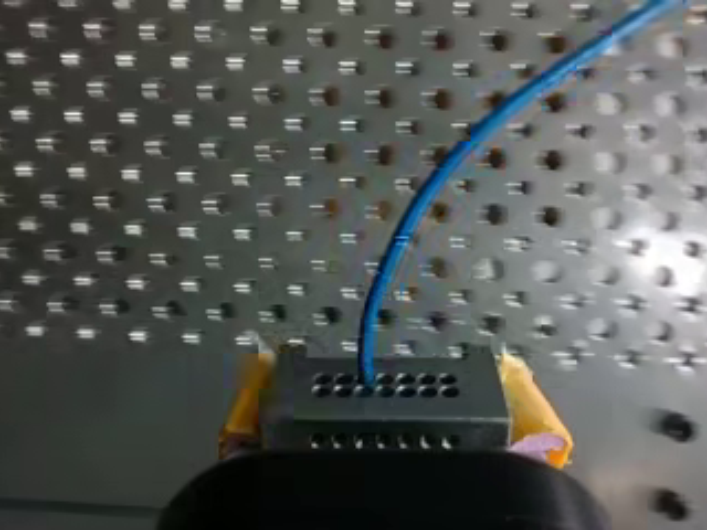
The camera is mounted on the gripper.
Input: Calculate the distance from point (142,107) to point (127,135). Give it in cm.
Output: The distance separating point (142,107) and point (127,135) is roughly 1.2 cm.
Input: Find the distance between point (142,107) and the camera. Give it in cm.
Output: From the viewpoint of this photo, point (142,107) is 24.6 cm away.
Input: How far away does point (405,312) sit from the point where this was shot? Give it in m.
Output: From the viewpoint of this photo, point (405,312) is 0.244 m away.
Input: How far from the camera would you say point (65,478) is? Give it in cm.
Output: The estimated depth of point (65,478) from the camera is 26.2 cm.
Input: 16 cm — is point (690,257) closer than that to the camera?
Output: No.
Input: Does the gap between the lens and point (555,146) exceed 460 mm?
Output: No.
